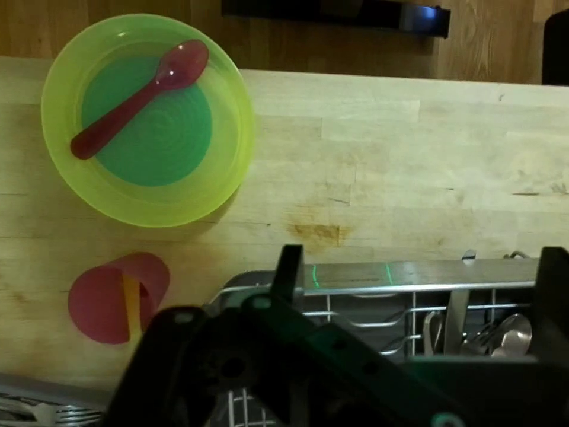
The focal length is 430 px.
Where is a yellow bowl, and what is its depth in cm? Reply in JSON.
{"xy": [155, 203], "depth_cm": 41.3}
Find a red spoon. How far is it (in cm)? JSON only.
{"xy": [181, 67], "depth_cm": 38.8}
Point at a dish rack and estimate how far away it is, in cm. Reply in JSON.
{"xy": [379, 312], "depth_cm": 46.0}
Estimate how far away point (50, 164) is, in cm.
45.7
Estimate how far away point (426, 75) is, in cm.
133.0
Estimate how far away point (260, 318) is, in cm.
10.9
